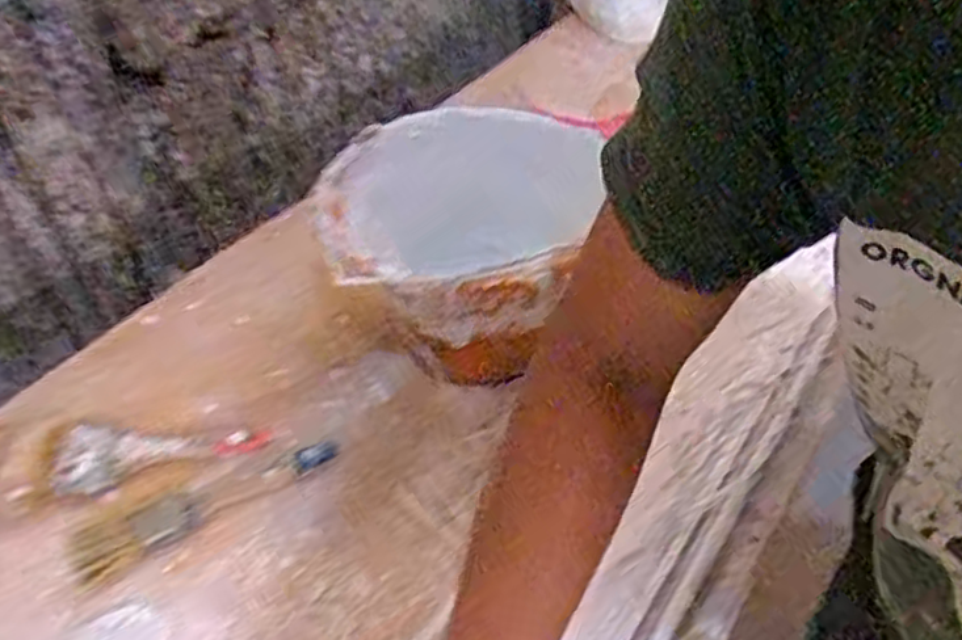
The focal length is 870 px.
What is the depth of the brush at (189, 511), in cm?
67.8
